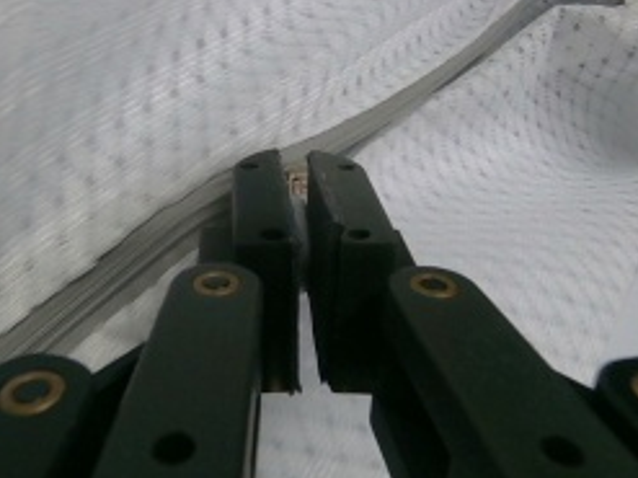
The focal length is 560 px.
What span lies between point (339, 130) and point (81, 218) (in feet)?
0.243

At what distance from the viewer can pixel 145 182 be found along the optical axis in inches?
4.21

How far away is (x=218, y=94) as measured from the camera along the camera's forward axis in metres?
0.133

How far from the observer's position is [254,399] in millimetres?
62

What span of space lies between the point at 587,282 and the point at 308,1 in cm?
12.1

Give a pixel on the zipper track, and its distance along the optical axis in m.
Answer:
(473, 52), 0.189 m

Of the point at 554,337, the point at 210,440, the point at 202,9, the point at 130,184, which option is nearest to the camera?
the point at 210,440

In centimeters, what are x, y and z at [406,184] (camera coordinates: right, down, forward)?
(2.4, -1.5, 16.0)

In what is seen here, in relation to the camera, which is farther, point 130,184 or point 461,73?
point 461,73

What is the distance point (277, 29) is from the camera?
146mm

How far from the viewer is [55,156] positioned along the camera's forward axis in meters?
0.109

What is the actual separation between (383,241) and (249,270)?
0.021 metres

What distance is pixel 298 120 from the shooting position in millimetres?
141

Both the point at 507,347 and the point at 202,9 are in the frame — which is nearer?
the point at 507,347

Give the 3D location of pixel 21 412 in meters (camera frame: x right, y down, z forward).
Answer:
(-0.030, 0.018, 0.055)

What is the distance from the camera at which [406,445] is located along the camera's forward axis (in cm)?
7.5

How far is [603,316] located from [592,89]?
76 mm

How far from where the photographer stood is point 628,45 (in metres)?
0.186
